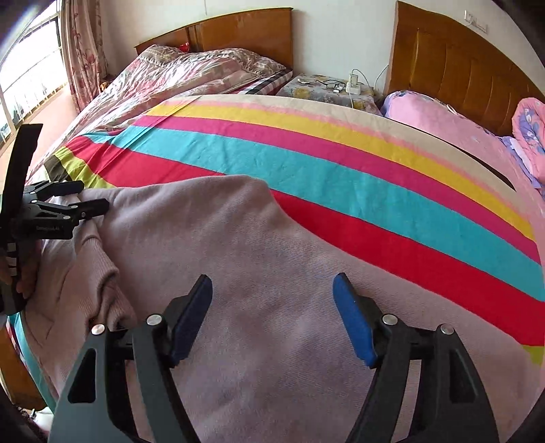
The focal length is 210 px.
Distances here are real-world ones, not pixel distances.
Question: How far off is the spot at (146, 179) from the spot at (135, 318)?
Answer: 17.1 cm

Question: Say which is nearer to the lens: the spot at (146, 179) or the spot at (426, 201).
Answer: The spot at (426, 201)

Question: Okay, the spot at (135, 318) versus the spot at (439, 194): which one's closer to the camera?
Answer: The spot at (135, 318)

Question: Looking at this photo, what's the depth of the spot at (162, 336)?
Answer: 6.4 cm

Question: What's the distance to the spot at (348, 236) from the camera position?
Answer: 15.8 cm

